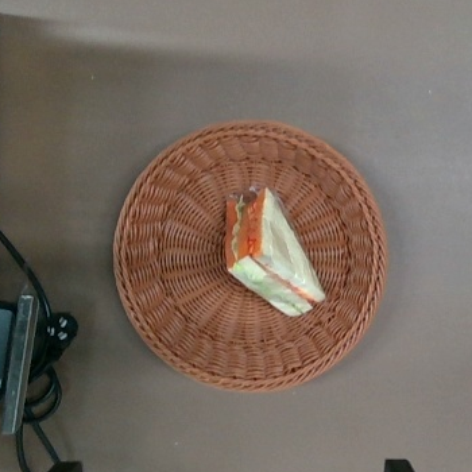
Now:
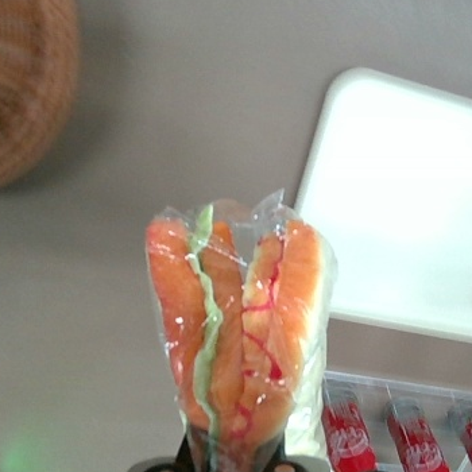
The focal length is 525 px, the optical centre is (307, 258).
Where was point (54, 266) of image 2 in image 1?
[348, 437]
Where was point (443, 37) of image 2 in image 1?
out of view
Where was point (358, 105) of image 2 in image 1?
out of view
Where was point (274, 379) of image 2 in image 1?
out of view
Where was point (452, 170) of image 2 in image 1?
out of view
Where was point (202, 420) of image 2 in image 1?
moved
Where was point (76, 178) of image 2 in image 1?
[368, 358]
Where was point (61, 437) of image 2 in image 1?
out of view
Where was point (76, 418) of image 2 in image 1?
out of view
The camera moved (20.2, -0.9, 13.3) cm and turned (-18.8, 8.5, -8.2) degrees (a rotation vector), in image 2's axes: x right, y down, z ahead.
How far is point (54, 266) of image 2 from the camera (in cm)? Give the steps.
In image 1: (348, 437)
Lens distortion: small
With the camera's turn undone = (348, 437) rotated by (18.8, -8.5, 8.2) degrees = (257, 257)
Shift in x = 257 - 54 = 203 px
Pixels from centre = 257 - 307 = -50 px
Depth = (focal length · move right - pixels from centre · move ahead) / shift = (525 · 20.2 - (-50) · 13.3) / 203 = (10605 - (-665)) / 203 = 11270 / 203 = 55.5 cm
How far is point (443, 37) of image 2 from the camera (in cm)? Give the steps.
In image 1: out of view, so can't triangulate
Estimated depth ≈ 49.2 cm
